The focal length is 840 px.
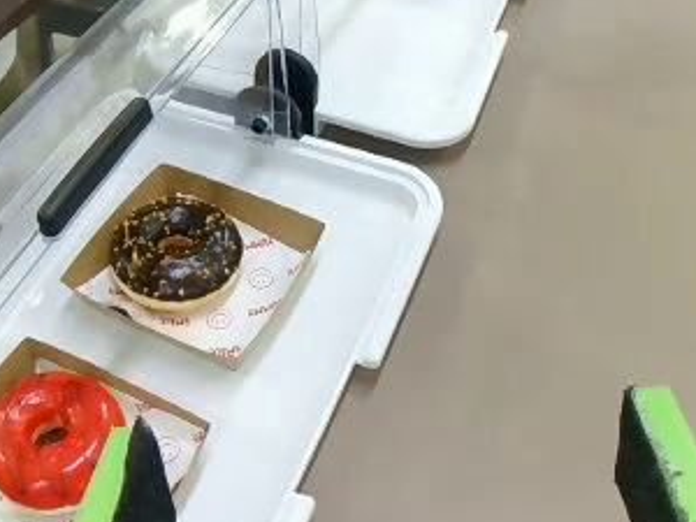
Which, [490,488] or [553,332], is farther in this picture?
[553,332]

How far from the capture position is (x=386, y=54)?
30.33 inches

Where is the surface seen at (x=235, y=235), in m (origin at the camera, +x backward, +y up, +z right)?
(-0.593, 0.018, -0.080)

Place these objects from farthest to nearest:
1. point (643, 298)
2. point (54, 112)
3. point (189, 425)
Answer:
point (643, 298) → point (189, 425) → point (54, 112)

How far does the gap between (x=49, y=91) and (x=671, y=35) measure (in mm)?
654

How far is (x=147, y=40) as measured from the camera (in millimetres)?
480

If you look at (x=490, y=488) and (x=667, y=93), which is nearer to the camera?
(x=490, y=488)

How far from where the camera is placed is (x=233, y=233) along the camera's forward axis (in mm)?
593

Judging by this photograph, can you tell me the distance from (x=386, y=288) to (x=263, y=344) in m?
0.091

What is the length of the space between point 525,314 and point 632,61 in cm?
34.3

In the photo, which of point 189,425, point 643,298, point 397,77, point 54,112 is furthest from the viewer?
point 397,77

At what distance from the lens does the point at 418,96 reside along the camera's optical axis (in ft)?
2.397

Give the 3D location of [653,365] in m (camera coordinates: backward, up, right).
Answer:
(-0.572, -0.077, 0.217)

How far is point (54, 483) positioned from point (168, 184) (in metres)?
0.249

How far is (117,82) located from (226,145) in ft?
0.704

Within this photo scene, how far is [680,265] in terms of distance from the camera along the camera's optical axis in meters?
0.630

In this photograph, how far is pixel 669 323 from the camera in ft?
1.949

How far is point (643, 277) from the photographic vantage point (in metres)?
0.622

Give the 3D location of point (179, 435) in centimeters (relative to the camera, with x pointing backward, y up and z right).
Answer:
(-49.5, -10.6, -10.0)

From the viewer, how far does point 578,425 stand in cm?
54.0

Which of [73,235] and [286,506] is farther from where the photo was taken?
[73,235]

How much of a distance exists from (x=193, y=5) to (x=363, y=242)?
0.213 meters

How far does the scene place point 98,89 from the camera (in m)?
0.446
